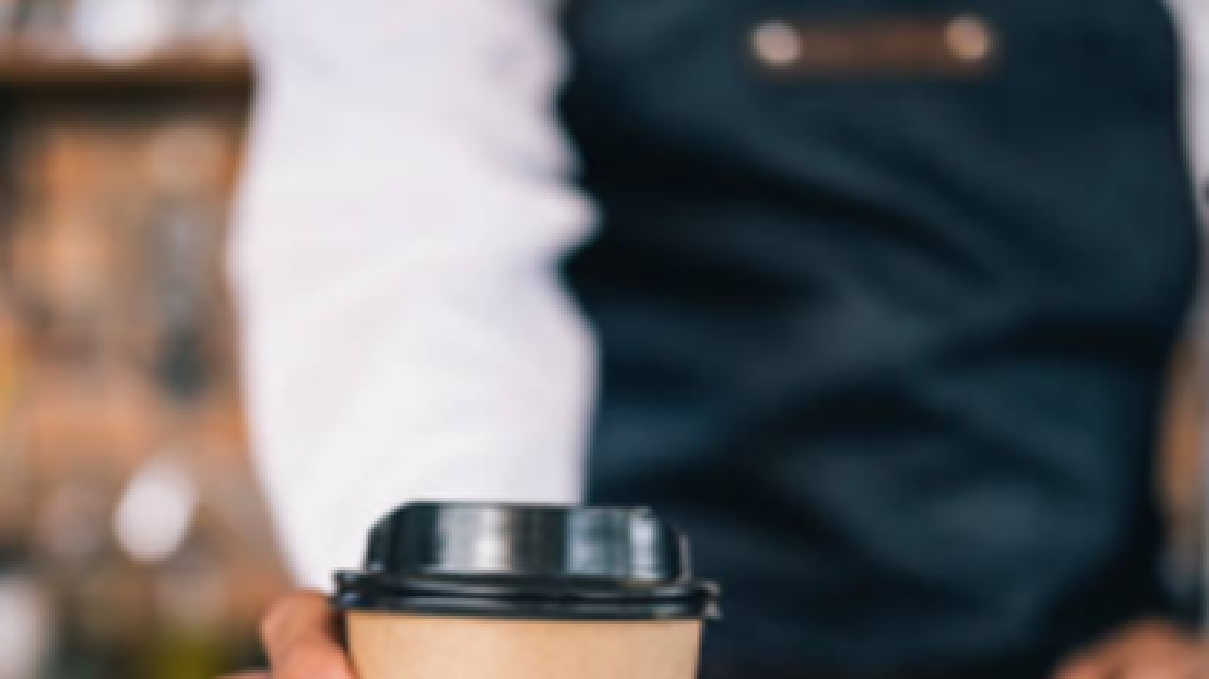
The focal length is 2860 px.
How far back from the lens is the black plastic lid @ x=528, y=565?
63.7 cm.
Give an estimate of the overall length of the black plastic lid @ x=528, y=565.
8.4 cm.
